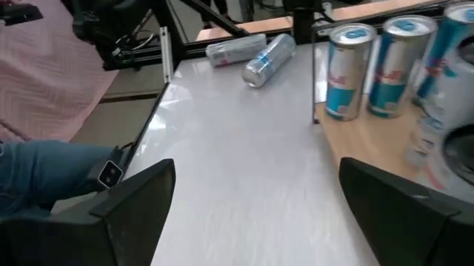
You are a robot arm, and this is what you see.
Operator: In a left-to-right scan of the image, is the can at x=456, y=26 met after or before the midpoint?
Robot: After
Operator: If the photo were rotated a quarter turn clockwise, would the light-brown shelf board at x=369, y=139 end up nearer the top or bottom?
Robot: Bottom
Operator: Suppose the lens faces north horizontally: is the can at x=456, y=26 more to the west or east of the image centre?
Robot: East
